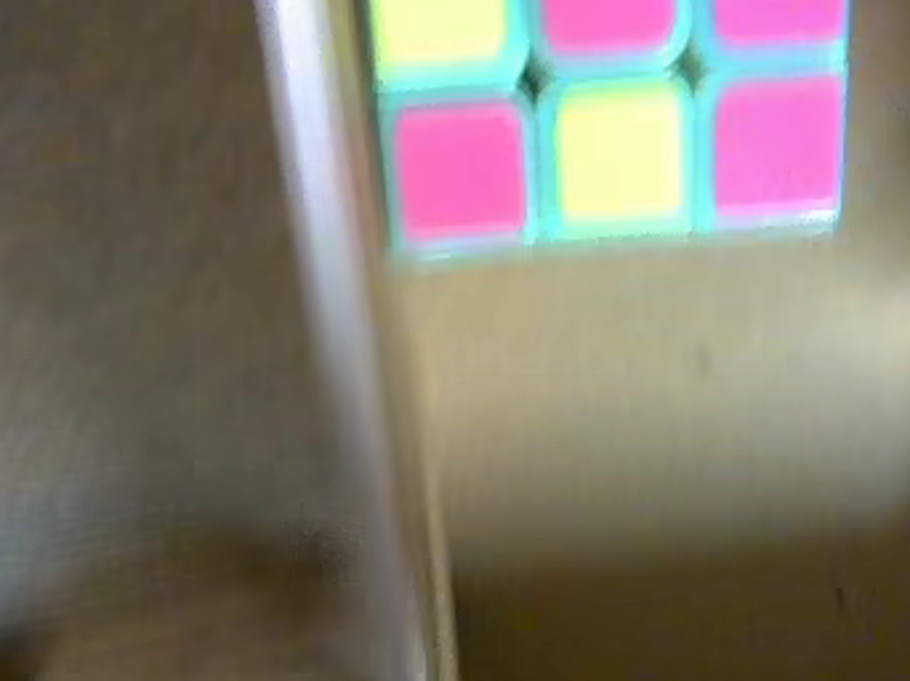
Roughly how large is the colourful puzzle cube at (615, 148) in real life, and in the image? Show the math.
Real span ≈ 1.7 cm
Edges: (615, 81), (615, 235)
Span in the image = 235 − 81 = 154 px
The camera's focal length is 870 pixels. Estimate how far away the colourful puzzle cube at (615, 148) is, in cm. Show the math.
Distance from the camera = focal length × real span ÷ span in the image = 870 × 1.7 ÷ 154 = 9.6 cm
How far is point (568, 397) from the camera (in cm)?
17.0
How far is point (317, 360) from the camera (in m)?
0.169
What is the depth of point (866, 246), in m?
0.162
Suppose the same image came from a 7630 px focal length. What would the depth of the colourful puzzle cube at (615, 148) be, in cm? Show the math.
Distance from the camera = focal length × real span ÷ span in the image = 7630 × 1.7 ÷ 154 = 84.2 cm
